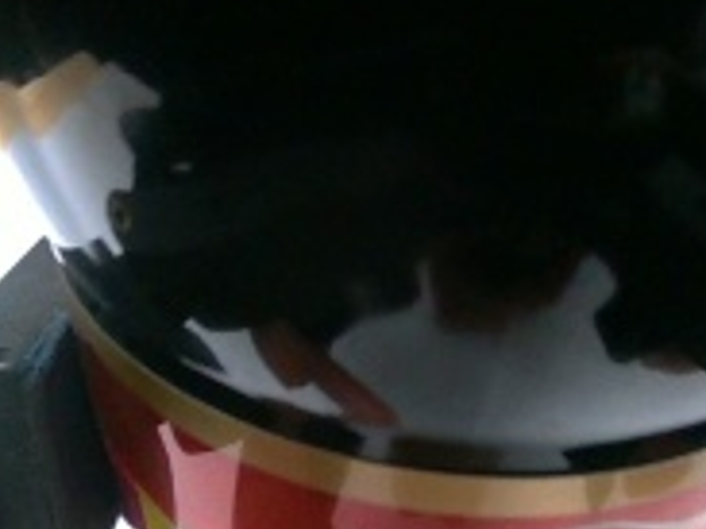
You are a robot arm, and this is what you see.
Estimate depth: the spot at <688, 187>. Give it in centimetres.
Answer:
Its depth is about 5.0cm.
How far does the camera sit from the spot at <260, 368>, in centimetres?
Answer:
Maybe 6.2cm.
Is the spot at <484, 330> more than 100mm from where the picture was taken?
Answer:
No
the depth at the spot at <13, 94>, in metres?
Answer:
Roughly 0.057m from the viewpoint.
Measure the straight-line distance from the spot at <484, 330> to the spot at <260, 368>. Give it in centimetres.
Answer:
Straight line: 1.7cm.
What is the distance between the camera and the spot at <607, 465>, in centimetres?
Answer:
6.6cm, roughly.
